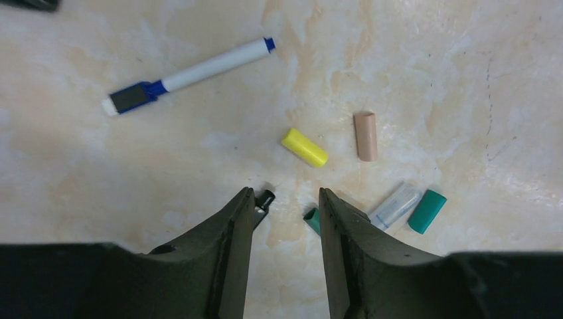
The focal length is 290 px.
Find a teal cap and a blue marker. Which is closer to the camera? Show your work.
Teal cap: pixel (433, 201), depth: about 19.7 cm
Blue marker: pixel (141, 93), depth: about 17.0 cm
Compare the depths: 17.0 < 19.7
Closer: blue marker
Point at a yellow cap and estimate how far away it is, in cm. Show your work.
Pixel: (296, 142)
Edge pixels: (286, 135), (324, 163)
Size in the image = sqrt((324 - 286)^2 + (163 - 135)^2) = 47 px
True size: about 3.1 cm
Distance from the camera = focal length * true size / size in the image = 290 * 3.1 / 47 = 19.1 cm
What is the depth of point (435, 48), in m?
0.179
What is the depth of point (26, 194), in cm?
19.7
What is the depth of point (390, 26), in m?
0.175
